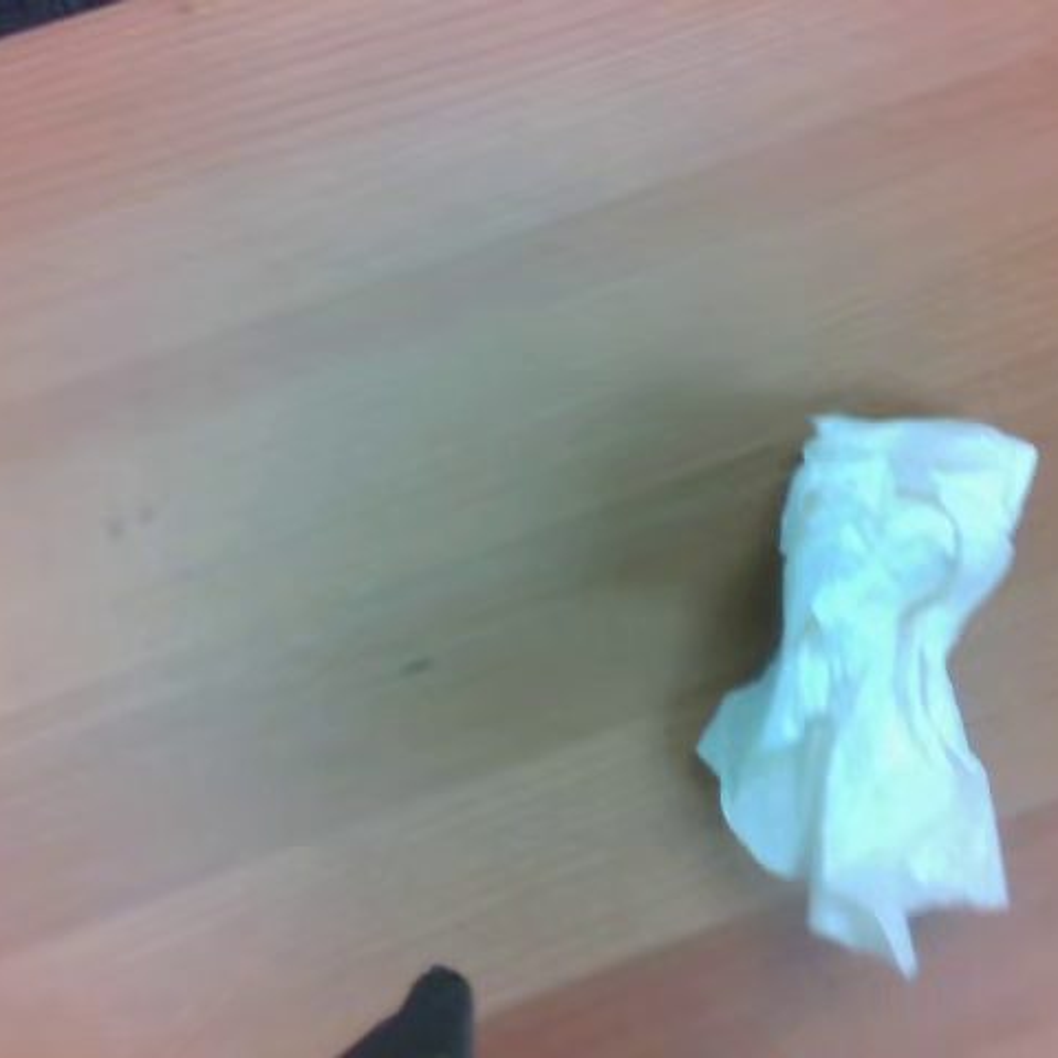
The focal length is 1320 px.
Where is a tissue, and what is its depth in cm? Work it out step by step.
Position in the image: (884, 682)
Opposite edges: (843, 944), (880, 421)
Size in pixels = √((880 − 843)² + (944 − 421)²) = 524 px
True size ≈ 8.9 cm
Depth = focal length × true size ÷ size in pixels = 1320 × 8.9 ÷ 524 = 22.4 cm
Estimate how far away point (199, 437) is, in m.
0.236
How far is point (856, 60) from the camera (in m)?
0.249
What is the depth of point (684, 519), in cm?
24.7
